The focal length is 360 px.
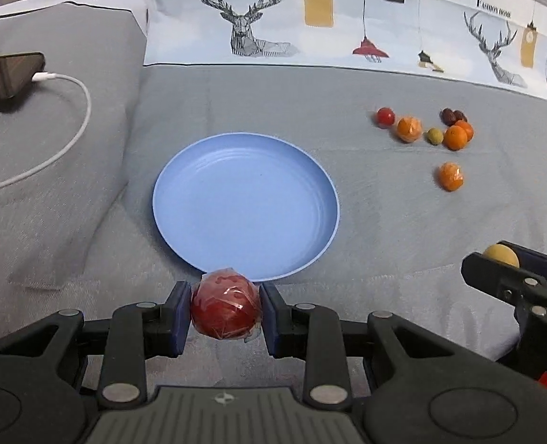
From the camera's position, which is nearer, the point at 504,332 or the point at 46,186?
the point at 46,186

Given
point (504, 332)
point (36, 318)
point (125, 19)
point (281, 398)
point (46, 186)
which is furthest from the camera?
point (125, 19)

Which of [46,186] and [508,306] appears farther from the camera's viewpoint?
[508,306]

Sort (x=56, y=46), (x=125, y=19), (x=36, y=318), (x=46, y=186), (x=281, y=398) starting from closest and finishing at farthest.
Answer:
(x=281, y=398) → (x=36, y=318) → (x=46, y=186) → (x=56, y=46) → (x=125, y=19)

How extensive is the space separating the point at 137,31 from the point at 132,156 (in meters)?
0.20

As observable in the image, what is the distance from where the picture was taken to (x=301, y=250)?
0.37 meters

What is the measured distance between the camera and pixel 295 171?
0.42 meters

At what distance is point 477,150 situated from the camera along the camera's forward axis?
0.52 m

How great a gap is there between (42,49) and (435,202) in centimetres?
52.0

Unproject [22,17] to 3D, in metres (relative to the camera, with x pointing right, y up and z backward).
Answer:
(-0.319, 0.267, -0.315)

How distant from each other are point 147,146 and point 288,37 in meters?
0.38

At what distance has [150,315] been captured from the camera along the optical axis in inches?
3.93

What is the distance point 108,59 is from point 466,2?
78.0 cm

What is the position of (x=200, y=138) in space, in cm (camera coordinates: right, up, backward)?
(-9.6, 11.1, -45.4)

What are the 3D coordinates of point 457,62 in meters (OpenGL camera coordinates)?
(0.432, 0.350, -0.668)

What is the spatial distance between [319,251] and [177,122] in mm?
269

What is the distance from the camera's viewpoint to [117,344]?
75 mm

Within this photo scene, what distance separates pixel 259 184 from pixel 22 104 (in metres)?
0.27

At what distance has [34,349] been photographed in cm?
7.4

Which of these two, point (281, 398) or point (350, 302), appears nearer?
point (281, 398)

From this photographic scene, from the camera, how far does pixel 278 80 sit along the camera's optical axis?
0.55 m

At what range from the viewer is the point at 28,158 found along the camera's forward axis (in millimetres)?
226

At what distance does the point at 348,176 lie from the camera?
17.63 inches
